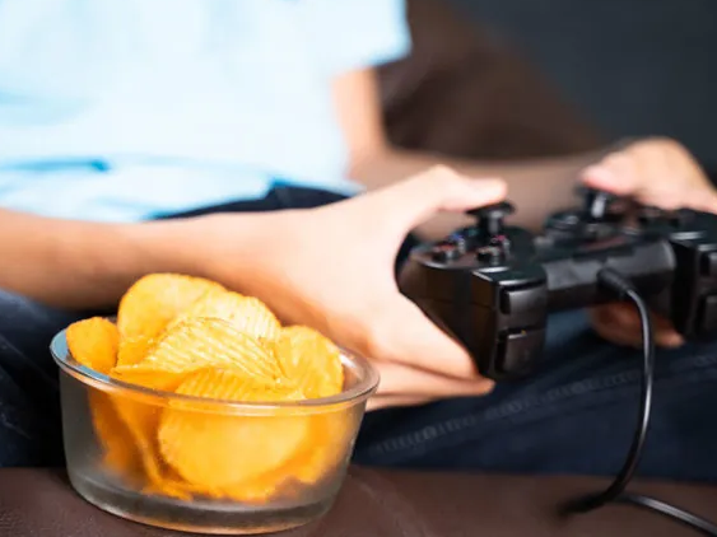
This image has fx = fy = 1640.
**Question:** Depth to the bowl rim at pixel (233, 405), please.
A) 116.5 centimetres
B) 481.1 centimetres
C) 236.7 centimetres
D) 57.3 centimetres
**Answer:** D)

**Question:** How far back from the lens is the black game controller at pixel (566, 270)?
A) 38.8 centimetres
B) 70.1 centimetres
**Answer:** B)

